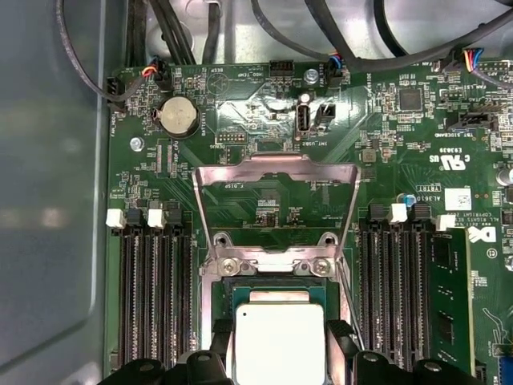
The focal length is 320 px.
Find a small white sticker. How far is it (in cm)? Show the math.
Position in the image: (458, 198)
Endpoints: (445, 199), (470, 199)
Size in pixels = 470 − 445 = 25 px
Physical size ≈ 1.3 cm
Distance = focal length × physical size ÷ size in pixels = 320 × 1.3 ÷ 25 = 16.6 cm
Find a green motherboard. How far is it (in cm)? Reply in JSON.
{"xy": [425, 131], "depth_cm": 16.5}
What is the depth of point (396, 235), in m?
0.16
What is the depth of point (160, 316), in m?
0.16
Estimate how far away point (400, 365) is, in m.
0.15
